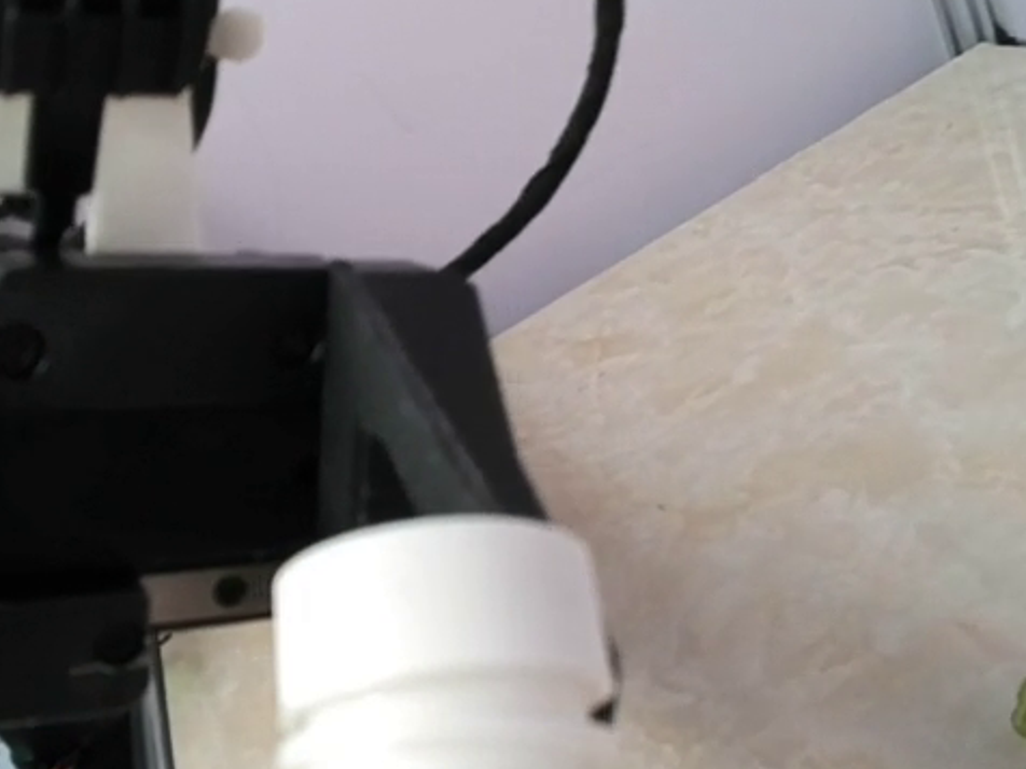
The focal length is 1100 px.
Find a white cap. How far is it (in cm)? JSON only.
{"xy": [445, 595], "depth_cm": 8.3}
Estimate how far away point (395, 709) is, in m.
0.078
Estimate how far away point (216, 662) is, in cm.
55.0
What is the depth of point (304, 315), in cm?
15.6
